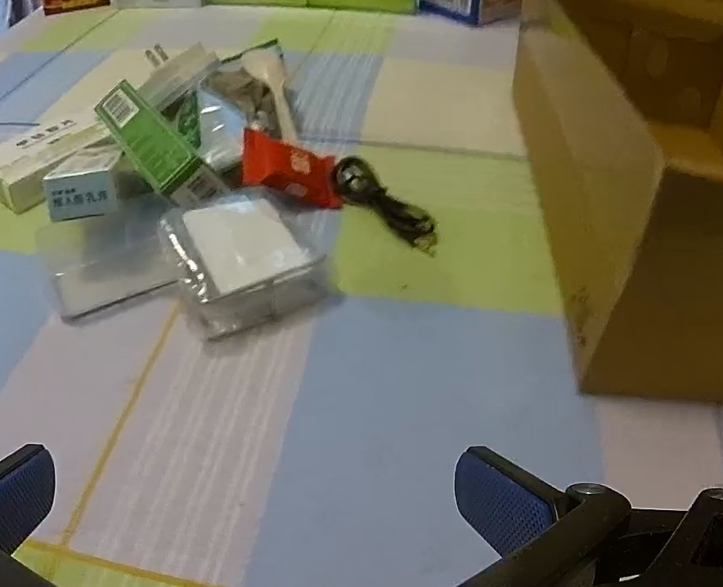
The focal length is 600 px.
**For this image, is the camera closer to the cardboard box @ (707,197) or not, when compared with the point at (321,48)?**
Yes

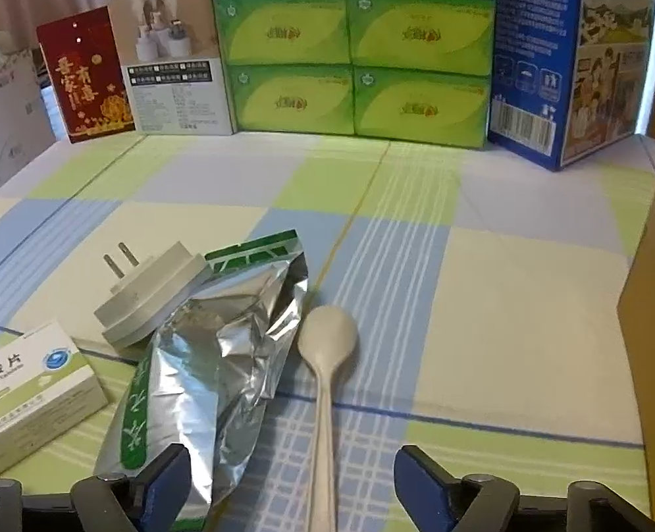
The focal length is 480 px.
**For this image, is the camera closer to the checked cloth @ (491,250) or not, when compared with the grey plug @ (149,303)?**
No

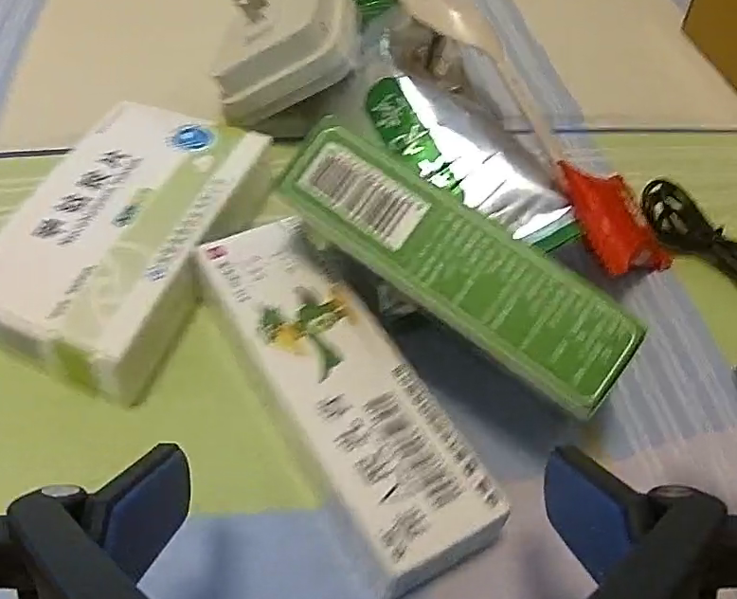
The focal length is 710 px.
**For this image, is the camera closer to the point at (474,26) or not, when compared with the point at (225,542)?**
No

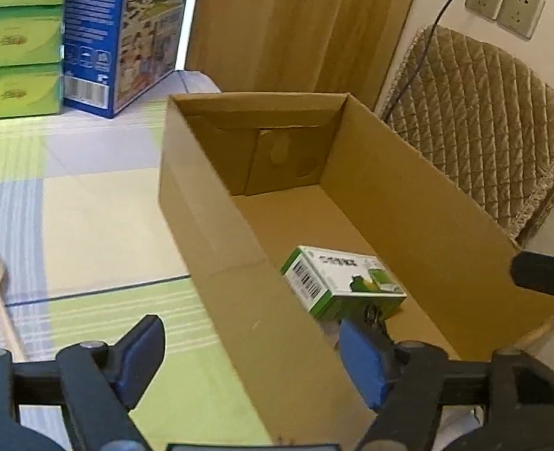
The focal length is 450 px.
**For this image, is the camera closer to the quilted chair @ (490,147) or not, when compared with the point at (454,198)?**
No

